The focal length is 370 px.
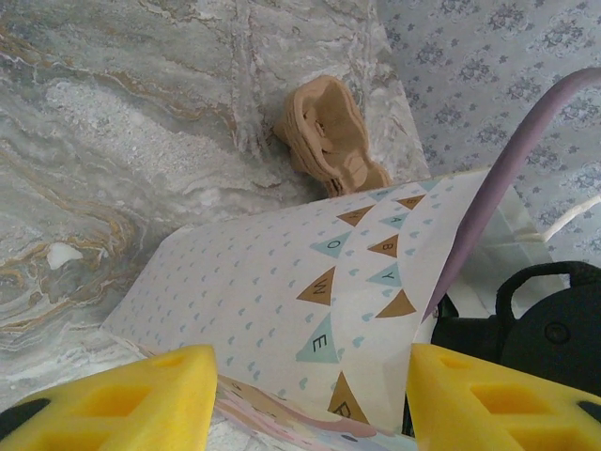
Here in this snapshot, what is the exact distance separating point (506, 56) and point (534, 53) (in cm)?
4.0

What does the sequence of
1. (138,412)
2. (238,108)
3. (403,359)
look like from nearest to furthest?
(138,412) → (403,359) → (238,108)

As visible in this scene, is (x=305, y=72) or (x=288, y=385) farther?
(x=305, y=72)

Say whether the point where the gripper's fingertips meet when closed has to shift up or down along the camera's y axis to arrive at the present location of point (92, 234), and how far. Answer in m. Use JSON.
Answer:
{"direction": "up", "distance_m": 0.029}

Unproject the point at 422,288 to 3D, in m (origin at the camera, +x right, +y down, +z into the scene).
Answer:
(0.033, 0.018, 0.105)

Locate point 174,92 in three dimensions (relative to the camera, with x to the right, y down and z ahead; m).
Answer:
(-0.122, -0.124, 0.342)

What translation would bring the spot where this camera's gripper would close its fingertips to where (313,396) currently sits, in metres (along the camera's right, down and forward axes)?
(0.001, 0.012, 0.009)

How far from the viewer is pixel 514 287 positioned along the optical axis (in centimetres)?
13.2

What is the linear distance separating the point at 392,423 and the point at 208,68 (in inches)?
14.60

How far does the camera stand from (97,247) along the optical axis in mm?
282

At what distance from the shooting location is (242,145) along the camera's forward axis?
1.279 feet

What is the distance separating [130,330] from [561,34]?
682mm

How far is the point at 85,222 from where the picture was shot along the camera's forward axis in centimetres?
27.9

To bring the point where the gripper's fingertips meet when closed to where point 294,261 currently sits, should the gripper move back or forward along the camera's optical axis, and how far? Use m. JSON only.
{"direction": "forward", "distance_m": 0.060}

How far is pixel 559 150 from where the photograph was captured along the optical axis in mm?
603

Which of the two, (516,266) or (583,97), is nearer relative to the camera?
(516,266)

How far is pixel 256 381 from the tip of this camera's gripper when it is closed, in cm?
3.5

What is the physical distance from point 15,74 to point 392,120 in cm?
50.0

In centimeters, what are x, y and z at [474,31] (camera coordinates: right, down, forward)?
(28.5, -32.7, 61.2)

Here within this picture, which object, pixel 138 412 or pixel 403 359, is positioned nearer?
pixel 138 412

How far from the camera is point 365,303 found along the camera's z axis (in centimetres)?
11.2

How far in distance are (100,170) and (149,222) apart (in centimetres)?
5.5

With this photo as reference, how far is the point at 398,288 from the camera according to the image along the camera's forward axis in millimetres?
109

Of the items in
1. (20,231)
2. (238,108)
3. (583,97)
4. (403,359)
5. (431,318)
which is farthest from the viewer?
(583,97)

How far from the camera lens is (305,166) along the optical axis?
0.40 m

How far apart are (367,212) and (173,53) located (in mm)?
289

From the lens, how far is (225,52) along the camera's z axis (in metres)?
0.39
